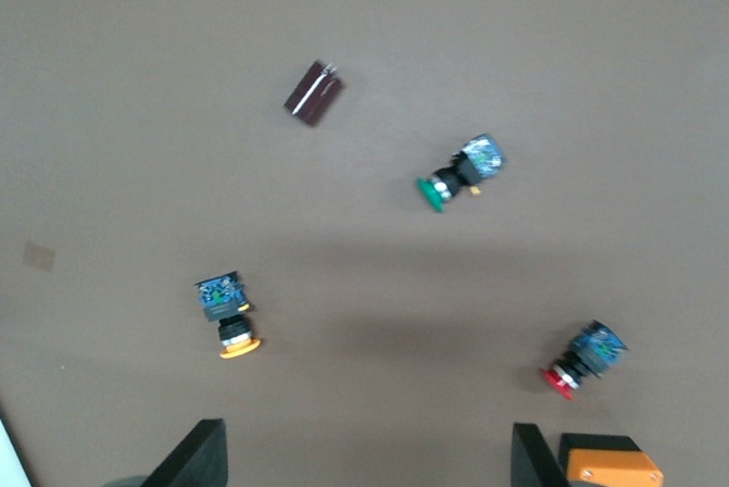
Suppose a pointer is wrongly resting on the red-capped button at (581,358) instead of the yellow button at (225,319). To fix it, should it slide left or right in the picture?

Left

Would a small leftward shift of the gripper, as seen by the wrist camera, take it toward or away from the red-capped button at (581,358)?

Away from

